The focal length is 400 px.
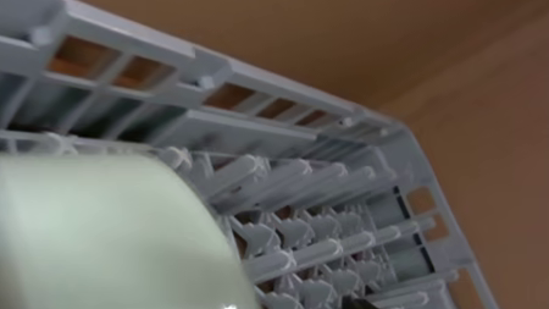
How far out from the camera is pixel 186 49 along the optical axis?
198mm

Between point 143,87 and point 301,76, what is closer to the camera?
point 143,87

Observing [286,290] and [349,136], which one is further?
[349,136]

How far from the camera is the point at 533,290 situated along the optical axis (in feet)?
1.490

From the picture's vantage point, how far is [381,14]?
364 mm

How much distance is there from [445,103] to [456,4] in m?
0.154

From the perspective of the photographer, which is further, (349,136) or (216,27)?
(349,136)

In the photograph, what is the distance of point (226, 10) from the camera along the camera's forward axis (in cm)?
28.5

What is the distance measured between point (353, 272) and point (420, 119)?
259 millimetres

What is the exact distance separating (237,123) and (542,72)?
1.252ft

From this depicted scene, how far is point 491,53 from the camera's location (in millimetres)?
497

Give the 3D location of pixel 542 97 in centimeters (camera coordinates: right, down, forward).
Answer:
(29.4, -6.3, 47.2)

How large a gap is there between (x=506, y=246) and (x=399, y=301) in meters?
0.226

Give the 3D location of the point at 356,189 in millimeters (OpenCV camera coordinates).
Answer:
(88, 39, 442)

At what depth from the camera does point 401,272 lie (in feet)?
1.531

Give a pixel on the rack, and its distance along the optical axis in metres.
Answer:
[149,67], 0.201 metres

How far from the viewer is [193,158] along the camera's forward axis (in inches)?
11.10

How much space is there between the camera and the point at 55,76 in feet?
0.561
